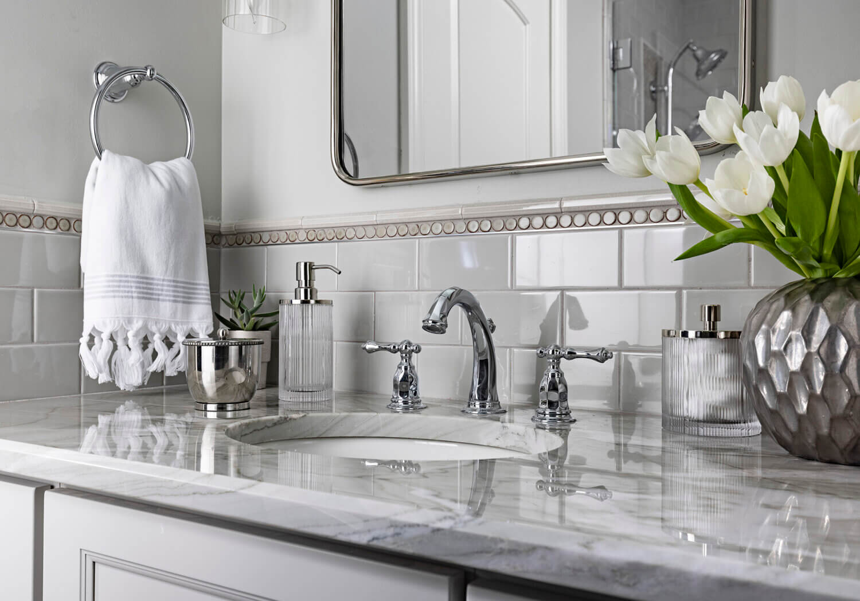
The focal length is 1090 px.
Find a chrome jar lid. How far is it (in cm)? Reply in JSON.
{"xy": [222, 340], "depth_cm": 138.0}
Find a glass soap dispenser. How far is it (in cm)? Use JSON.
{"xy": [305, 341], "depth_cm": 150.9}
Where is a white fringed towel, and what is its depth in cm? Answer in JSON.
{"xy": [142, 269], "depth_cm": 154.0}
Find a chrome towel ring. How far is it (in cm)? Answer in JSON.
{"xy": [118, 90], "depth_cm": 160.6}
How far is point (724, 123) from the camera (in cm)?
115.5
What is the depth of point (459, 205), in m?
1.543
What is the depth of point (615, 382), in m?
1.431
